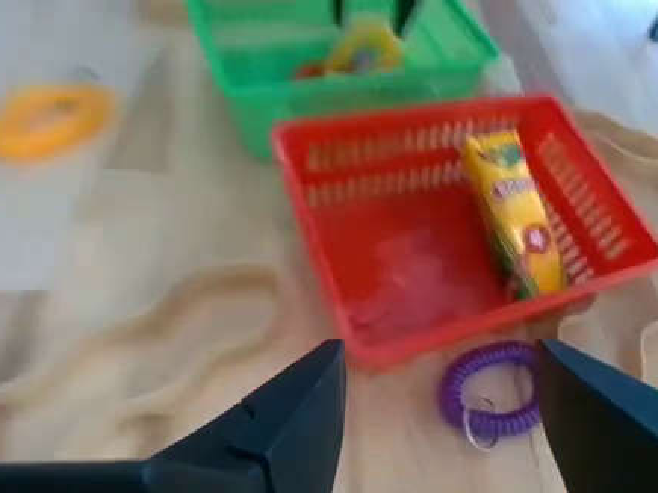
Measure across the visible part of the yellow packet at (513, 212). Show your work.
True size: about 2.9 cm
Endpoints: (486, 222), (542, 203)
Size in pixels = sqrt((542 - 486)^2 + (222 - 203)^2) = 59 px
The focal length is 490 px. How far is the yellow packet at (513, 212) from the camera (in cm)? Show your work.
Distance from the camera = focal length * true size / size in pixels = 490 * 2.9 / 59 = 24.1 cm
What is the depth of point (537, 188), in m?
0.274
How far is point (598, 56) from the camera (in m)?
0.395
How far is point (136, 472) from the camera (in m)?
0.034
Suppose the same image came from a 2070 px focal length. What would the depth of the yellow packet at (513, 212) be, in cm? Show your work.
Distance from the camera = focal length * true size / size in pixels = 2070 * 2.9 / 59 = 101.7 cm
